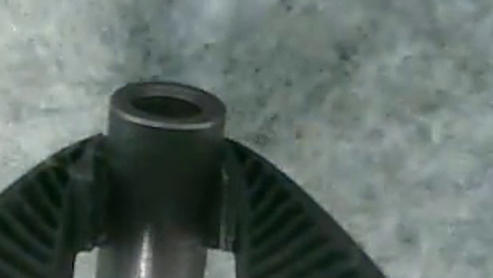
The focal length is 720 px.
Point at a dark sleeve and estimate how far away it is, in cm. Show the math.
Location: (164, 147)
Edge pixels: (107, 197), (224, 208)
Span in the image = √((224 − 107)² + (208 − 197)²) = 118 px
Real span ≈ 1.9 cm
Depth = focal length × real span / span in the image = 720 × 1.9 / 118 = 11.6 cm
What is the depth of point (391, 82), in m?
0.132
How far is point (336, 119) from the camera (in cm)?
13.4
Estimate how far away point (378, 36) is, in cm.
13.0
